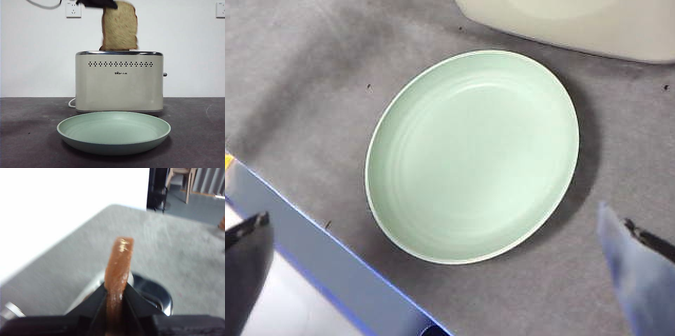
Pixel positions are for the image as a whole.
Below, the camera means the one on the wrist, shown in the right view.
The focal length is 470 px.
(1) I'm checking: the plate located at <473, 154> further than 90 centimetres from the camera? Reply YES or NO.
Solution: NO
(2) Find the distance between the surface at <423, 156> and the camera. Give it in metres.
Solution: 0.453 metres
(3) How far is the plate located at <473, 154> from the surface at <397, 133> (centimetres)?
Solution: 8.6 centimetres
